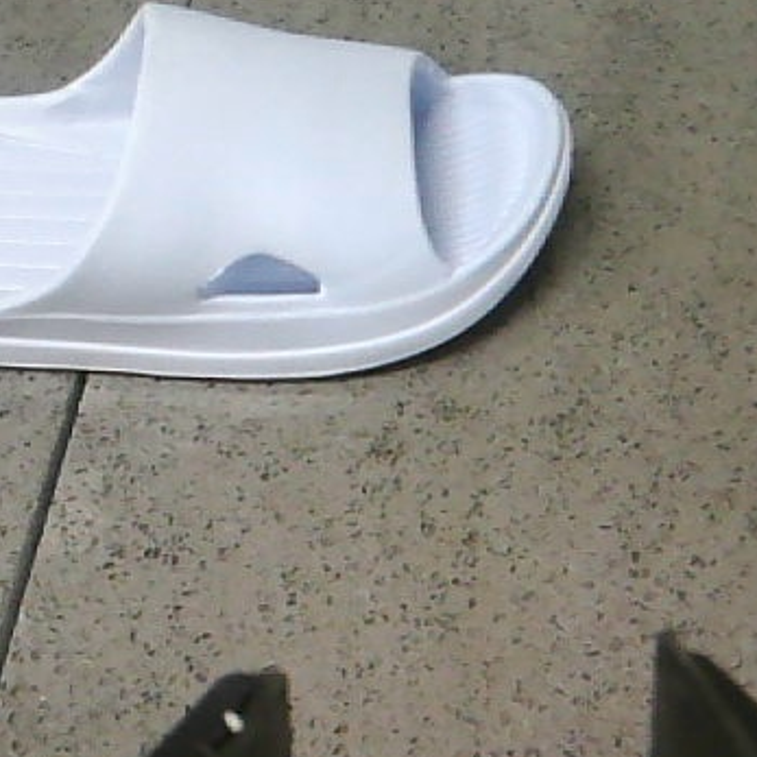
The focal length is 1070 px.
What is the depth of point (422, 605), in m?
0.260
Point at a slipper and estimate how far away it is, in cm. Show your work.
Pixel: (245, 201)
Opposite edges: (149, 371), (170, 8)
Apparent size = √((170 − 149)² + (371 − 8)²) = 364 px
Actual size ≈ 9.8 cm
Distance from the camera = focal length × actual size ÷ apparent size = 1070 × 9.8 ÷ 364 = 28.8 cm
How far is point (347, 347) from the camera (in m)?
0.290
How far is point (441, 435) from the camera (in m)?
0.289
